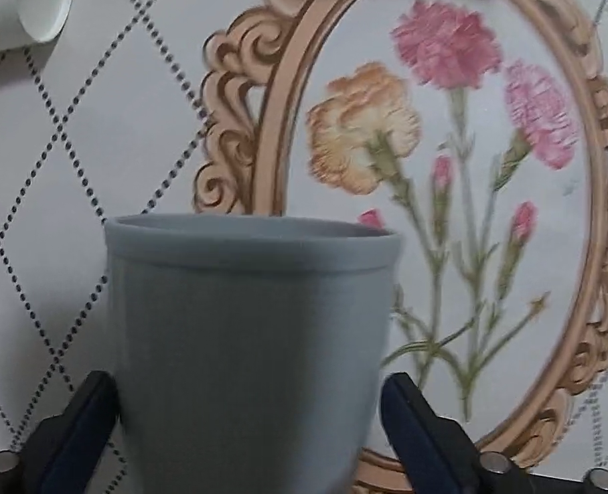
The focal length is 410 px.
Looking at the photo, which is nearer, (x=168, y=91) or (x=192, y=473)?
(x=192, y=473)

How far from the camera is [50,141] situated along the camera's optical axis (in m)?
0.150

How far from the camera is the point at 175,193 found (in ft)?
0.507

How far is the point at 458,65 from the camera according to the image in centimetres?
15.3

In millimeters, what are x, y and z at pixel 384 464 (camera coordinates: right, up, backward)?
(39, -98, -167)

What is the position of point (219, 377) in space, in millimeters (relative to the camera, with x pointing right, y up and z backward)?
(-17, -27, -80)

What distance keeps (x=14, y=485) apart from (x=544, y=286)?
19.7cm

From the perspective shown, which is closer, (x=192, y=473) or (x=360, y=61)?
(x=192, y=473)

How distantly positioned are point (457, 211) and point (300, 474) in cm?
11.6

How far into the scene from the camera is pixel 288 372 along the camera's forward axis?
0.269 ft

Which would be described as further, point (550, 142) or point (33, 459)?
point (550, 142)

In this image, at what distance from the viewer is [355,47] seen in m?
0.151

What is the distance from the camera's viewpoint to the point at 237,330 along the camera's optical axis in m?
0.078

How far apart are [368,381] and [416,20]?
0.466ft

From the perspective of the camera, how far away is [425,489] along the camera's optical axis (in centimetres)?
8.1

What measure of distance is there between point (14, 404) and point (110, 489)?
6.6 centimetres

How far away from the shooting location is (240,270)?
75 mm
